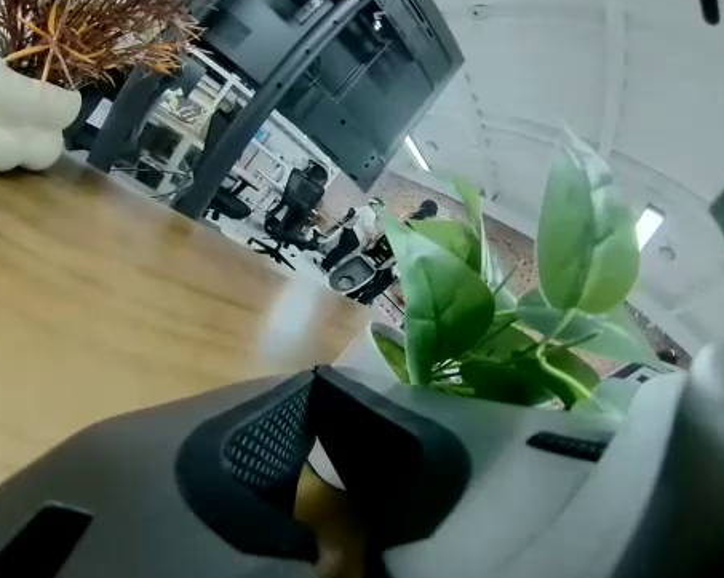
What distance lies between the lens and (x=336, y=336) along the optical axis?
32.8 centimetres

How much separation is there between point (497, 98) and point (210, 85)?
2942 mm

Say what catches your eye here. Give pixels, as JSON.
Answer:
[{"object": "lumpy white vase", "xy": [11, 122]}]

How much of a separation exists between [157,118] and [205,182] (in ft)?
5.481

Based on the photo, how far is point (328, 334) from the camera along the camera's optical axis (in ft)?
1.032

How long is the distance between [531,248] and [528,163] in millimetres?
1168

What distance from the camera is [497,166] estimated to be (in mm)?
2965

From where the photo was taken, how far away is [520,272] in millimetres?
3144

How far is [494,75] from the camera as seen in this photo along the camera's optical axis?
1750 millimetres

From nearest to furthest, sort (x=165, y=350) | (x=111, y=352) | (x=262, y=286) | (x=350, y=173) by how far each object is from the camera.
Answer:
(x=111, y=352)
(x=165, y=350)
(x=262, y=286)
(x=350, y=173)

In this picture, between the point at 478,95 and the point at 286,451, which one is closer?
the point at 286,451

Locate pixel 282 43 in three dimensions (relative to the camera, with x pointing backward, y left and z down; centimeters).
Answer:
(-33.6, 14.1, -51.2)

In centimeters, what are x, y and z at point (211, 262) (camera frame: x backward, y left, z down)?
(-23.3, 16.4, -2.6)

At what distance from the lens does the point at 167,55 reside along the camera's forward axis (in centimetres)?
11.5

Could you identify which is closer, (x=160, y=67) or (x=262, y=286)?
(x=160, y=67)

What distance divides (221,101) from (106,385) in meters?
2.822

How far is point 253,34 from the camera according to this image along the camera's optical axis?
0.978 feet

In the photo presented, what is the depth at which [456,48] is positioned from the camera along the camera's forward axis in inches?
24.38
